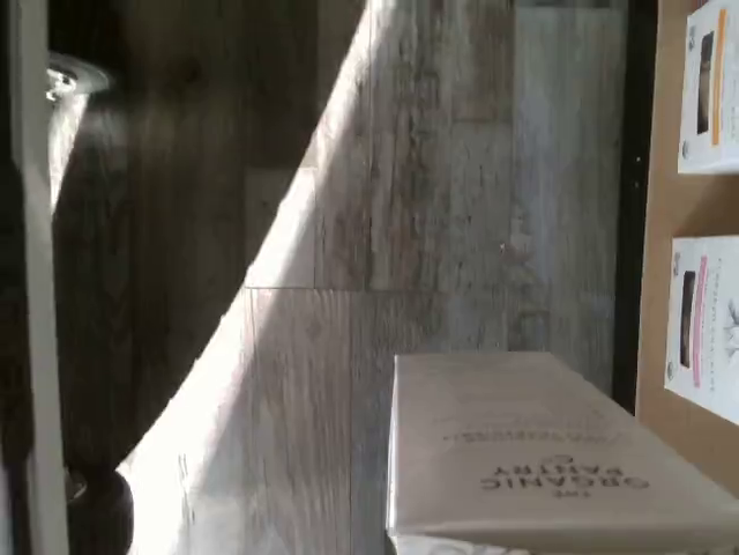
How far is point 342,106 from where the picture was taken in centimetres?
61.6

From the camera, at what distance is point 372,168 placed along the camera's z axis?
0.619 m

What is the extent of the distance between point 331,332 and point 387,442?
112 millimetres

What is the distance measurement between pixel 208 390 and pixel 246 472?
8.3 centimetres

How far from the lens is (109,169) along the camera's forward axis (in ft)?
2.038

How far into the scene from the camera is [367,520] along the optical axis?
2.102ft

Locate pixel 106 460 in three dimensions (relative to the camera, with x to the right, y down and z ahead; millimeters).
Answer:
(-248, 155, 638)

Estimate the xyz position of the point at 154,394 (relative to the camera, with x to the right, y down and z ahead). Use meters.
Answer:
(-0.204, 0.094, 0.634)

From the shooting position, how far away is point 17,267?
357 millimetres

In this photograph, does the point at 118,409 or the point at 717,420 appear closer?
the point at 717,420

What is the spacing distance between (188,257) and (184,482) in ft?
0.674

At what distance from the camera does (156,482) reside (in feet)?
2.097

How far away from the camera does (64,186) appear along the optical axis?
62.3 cm

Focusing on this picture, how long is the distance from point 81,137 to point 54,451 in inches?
12.94

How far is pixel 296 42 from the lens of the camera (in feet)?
2.011

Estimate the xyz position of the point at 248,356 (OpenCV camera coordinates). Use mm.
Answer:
(-118, 60, 630)

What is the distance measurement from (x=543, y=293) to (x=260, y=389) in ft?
0.886

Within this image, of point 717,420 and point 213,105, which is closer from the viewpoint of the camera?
point 717,420

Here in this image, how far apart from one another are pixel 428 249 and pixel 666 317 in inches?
8.03

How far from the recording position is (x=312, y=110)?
616mm
